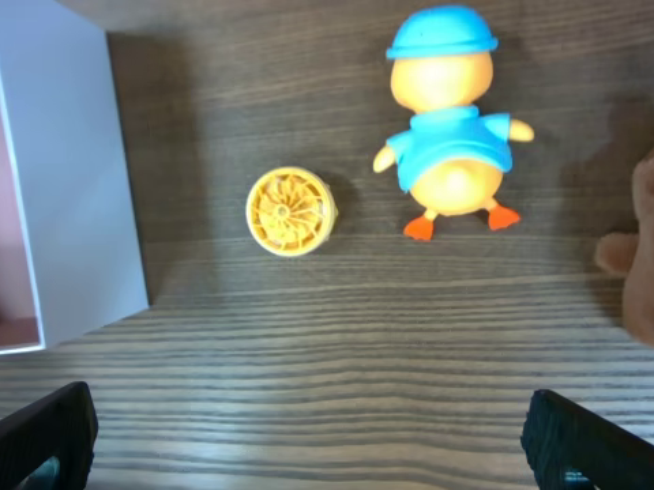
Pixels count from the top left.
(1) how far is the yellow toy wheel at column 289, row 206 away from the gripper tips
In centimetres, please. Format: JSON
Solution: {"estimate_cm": 16.8}
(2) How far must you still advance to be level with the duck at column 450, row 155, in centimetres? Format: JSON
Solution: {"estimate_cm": 13.5}
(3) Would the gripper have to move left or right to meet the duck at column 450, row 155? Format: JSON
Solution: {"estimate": "right"}
